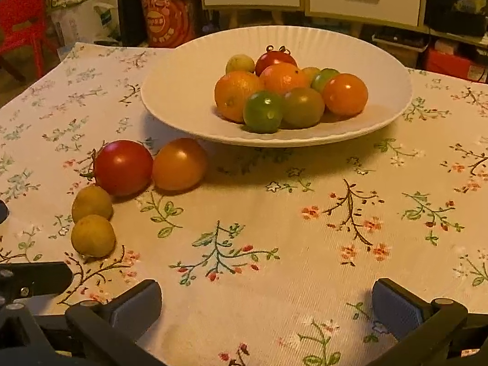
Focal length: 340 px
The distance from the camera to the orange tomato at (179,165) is 8 in.
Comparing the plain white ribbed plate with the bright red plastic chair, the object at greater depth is the bright red plastic chair.
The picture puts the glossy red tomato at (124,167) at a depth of 8 in.
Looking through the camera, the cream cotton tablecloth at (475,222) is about 7 in away.
